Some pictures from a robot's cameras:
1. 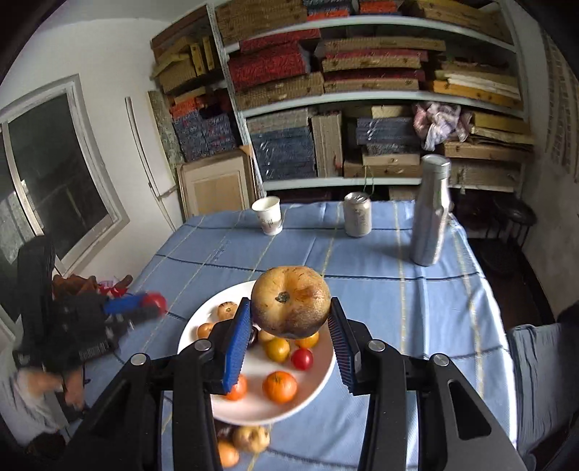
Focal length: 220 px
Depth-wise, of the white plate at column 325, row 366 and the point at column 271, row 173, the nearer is the white plate at column 325, row 366.
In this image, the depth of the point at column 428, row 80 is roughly 76 cm.
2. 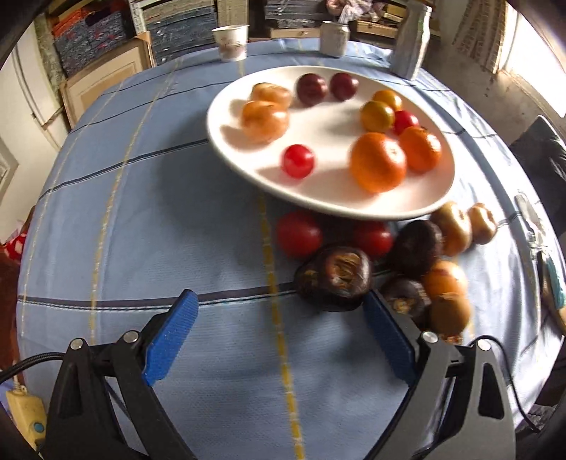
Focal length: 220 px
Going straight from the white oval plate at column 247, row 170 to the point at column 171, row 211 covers 8 cm.
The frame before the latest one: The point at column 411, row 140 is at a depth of 103 cm.
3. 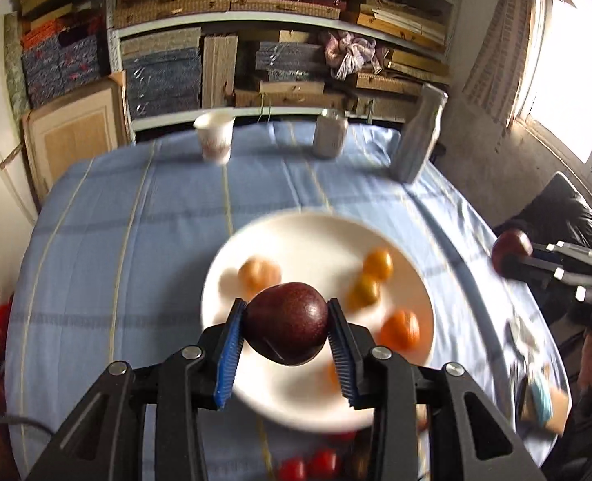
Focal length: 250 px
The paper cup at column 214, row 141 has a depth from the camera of 40 cm.
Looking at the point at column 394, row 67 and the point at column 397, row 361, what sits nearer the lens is the point at column 397, row 361.
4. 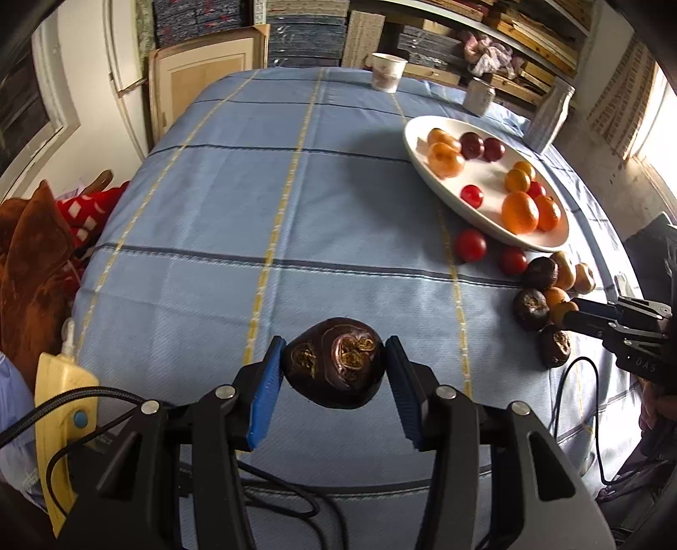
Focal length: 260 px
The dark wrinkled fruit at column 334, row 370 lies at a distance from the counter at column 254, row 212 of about 18 cm.
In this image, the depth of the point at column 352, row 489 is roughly 12 cm.
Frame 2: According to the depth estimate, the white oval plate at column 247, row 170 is 13 cm from the camera.
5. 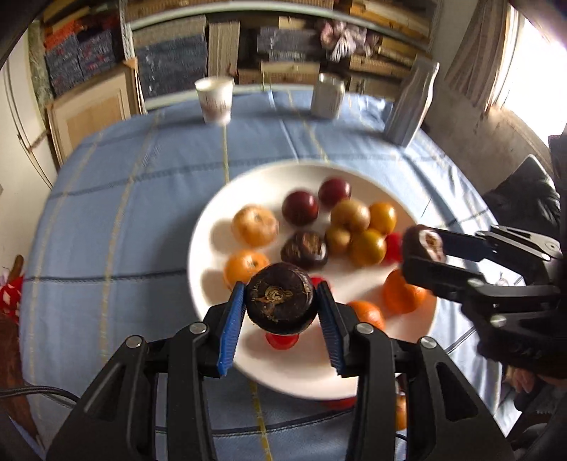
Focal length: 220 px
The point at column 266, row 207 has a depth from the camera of 24 cm.
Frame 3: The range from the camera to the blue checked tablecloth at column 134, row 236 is 31 cm.
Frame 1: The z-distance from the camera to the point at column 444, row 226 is 34 cm.
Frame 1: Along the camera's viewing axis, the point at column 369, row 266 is 43 cm out.
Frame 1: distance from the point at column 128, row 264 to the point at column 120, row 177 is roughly 58 cm
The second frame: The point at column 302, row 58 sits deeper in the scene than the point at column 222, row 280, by 21 cm.
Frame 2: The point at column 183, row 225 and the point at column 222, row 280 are 6 cm apart.
